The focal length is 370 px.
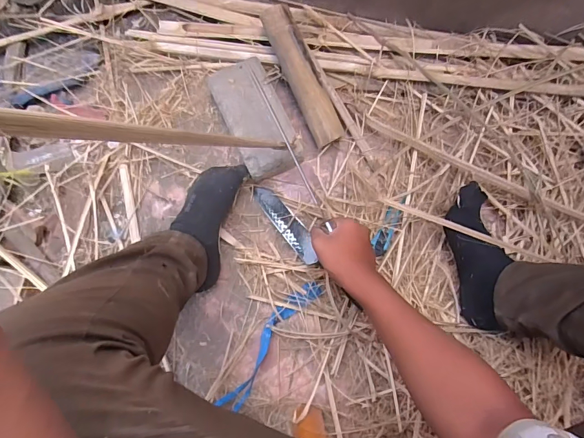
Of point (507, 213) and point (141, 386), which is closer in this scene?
point (141, 386)

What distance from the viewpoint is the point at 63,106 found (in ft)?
2.344

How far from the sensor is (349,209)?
0.642 meters

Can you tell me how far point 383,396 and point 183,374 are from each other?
0.342 meters

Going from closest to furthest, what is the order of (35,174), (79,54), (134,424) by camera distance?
(134,424), (35,174), (79,54)

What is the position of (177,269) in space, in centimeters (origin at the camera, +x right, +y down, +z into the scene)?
(-15.5, 7.0, 51.8)

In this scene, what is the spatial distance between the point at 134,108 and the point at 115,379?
57.4 centimetres

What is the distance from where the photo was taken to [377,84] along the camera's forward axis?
2.200 feet

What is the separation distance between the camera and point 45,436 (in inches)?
6.21

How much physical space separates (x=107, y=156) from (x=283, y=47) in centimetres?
37.7

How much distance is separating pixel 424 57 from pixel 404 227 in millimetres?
326

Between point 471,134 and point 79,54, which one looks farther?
point 79,54

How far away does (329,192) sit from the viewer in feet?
2.224

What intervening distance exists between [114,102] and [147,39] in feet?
0.467

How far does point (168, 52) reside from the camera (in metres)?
0.729

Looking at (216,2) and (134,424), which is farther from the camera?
(216,2)

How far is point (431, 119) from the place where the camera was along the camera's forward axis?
26.06 inches

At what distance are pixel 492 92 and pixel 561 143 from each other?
148mm

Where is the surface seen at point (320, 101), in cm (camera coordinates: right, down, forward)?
(5.2, -20.5, 63.9)

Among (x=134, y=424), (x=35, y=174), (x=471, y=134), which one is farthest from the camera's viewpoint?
(x=35, y=174)

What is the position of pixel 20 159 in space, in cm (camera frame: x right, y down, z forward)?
(-46.8, -10.3, 67.7)

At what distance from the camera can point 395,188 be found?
0.655 metres

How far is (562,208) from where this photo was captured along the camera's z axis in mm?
587
